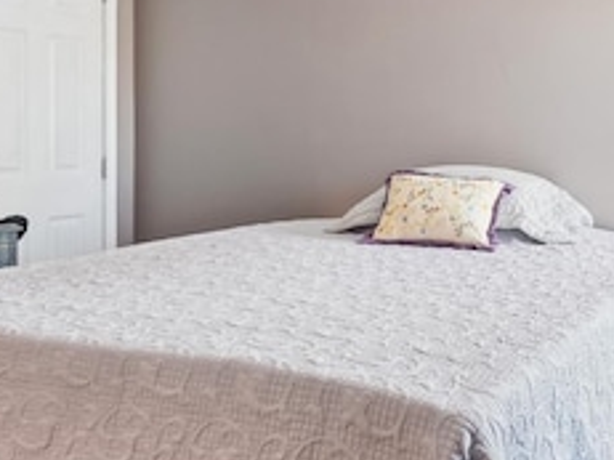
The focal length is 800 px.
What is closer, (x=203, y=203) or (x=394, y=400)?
(x=394, y=400)

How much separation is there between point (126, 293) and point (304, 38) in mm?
2007

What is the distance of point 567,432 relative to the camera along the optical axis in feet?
4.54

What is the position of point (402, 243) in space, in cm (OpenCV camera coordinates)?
(34, 4, 273)

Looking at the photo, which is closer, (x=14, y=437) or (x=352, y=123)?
(x=14, y=437)

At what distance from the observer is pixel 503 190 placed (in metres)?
2.78

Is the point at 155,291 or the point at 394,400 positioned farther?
the point at 155,291

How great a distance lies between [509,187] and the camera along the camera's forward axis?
110 inches

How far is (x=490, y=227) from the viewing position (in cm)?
267

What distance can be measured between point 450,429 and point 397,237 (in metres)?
1.69

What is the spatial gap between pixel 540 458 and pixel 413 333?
36cm

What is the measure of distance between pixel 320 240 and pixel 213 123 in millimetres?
1357

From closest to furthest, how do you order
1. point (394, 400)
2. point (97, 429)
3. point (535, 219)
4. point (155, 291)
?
point (394, 400)
point (97, 429)
point (155, 291)
point (535, 219)

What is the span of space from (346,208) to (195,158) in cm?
89

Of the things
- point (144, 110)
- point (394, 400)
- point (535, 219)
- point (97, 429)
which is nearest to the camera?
point (394, 400)

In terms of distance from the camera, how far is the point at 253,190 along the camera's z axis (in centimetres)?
388

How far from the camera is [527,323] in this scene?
1.61 m

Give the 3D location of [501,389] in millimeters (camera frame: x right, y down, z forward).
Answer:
(305, 244, 1229)

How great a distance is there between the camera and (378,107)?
3464 mm

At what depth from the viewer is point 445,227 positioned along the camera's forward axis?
270 centimetres

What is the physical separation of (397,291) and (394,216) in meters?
0.89

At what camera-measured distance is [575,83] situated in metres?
2.95

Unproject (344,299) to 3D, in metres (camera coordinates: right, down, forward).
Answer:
(0.10, 0.15, 1.87)
